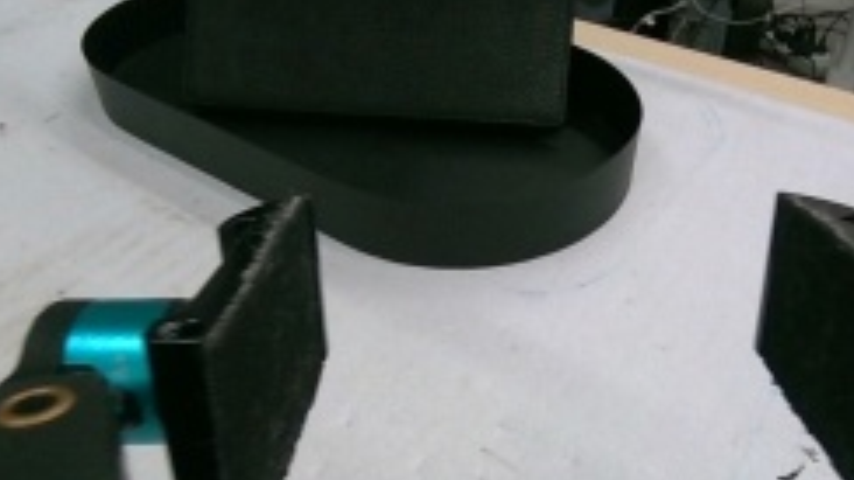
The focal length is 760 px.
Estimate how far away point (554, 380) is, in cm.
24.5
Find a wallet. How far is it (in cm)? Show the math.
Position in the image: (365, 15)
Endpoints: (187, 4), (571, 22)
Size in pixels = √((571 − 187)² + (22 − 4)²) = 384 px
Physical size ≈ 18.3 cm
Distance from the camera = focal length × physical size / size in pixels = 760 × 18.3 / 384 = 36.2 cm
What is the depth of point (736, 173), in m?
0.337
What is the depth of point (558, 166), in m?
0.338
